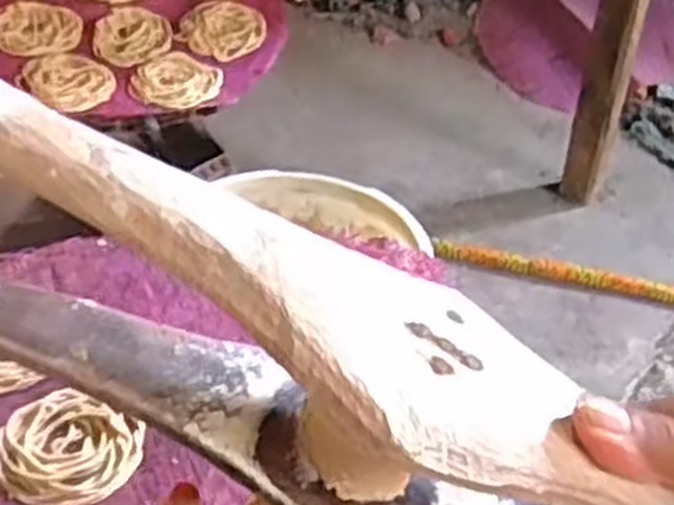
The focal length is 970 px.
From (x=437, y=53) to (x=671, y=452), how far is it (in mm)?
1305

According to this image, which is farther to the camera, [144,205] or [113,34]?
[113,34]

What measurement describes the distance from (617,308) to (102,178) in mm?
908

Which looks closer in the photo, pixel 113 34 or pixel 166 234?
pixel 166 234

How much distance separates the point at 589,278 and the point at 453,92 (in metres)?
0.449

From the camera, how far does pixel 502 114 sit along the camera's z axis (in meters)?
1.412

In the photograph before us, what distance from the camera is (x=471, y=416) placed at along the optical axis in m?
0.272

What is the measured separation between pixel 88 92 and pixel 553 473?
1.953 ft

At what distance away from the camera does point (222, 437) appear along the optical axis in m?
0.301

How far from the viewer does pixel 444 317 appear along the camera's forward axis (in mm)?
290

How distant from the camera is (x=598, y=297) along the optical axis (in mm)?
1108

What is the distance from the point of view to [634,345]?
1041 mm

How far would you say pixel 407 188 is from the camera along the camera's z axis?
1269 mm

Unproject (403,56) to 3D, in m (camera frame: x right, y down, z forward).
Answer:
(0.105, -0.306, 1.521)

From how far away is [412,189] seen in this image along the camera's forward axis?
4.158 ft

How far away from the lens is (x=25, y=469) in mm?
464

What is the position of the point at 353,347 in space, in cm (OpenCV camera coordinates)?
(0.5, 2.6, 26.8)

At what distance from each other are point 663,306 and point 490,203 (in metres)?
0.265

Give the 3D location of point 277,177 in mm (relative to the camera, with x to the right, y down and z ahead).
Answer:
(-51, -66, 871)

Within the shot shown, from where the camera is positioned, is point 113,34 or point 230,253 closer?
point 230,253

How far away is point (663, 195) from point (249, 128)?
1.865 ft
